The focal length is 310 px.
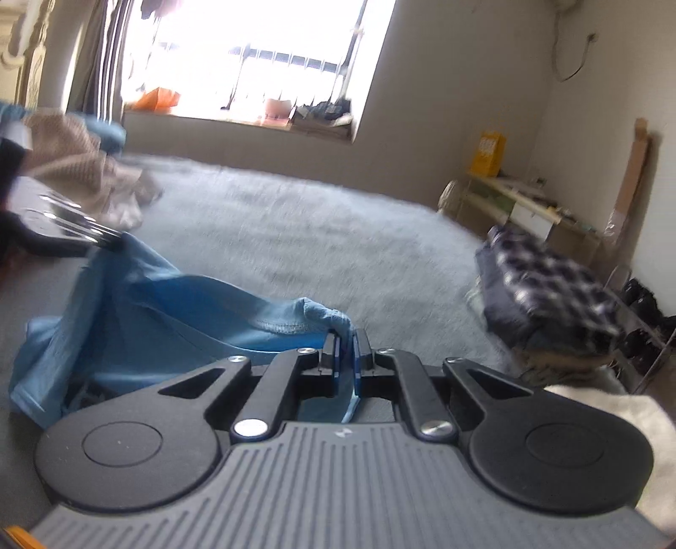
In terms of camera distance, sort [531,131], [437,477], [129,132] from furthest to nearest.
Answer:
[531,131] > [129,132] > [437,477]

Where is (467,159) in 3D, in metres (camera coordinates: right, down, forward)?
(0.875, -0.750, 2.042)

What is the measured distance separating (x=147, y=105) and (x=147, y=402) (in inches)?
94.34

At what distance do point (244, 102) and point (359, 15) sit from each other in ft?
3.841

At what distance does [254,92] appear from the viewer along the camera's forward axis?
2162 mm

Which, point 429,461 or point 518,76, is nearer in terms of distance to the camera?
point 429,461

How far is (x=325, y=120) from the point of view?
83.22 inches

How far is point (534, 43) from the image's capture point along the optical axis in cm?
171.4

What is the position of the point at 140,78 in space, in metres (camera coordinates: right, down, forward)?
(-1.598, -1.471, 1.783)

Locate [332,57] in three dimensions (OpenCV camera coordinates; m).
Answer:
(-0.090, -1.666, 2.146)

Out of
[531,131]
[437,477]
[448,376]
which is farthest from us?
[531,131]

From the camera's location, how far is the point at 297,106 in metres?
2.262

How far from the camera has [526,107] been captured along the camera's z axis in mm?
1935

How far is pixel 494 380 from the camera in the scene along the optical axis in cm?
8.0

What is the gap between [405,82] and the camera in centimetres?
176.4

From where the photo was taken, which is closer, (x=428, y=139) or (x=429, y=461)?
(x=429, y=461)

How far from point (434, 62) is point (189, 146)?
166.8 centimetres

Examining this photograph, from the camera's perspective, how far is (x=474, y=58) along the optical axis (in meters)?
1.743

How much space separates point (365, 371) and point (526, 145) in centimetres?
261.5

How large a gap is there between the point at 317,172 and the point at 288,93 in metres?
0.894

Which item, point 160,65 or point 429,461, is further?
point 160,65

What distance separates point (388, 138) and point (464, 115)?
1.955 feet

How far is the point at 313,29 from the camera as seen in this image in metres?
1.993
